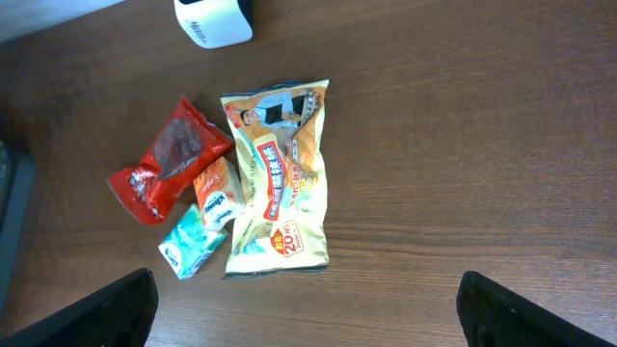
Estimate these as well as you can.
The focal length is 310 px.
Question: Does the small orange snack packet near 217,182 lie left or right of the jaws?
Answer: Left

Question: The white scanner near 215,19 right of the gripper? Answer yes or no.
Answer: No

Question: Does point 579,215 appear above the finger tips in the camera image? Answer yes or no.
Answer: Yes

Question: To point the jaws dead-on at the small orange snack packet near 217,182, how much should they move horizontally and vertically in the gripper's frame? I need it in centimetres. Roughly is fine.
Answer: 10 centimetres to the left, 8 centimetres down

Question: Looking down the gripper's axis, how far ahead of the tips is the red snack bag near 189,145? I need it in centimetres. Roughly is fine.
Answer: 29 centimetres

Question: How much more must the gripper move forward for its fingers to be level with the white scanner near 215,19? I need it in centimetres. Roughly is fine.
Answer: 36 centimetres

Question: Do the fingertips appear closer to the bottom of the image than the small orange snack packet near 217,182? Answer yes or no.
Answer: Yes

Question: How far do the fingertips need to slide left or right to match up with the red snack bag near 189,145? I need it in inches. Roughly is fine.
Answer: 6 inches to the left

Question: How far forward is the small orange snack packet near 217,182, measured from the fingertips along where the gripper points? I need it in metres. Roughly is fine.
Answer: 0.24 metres

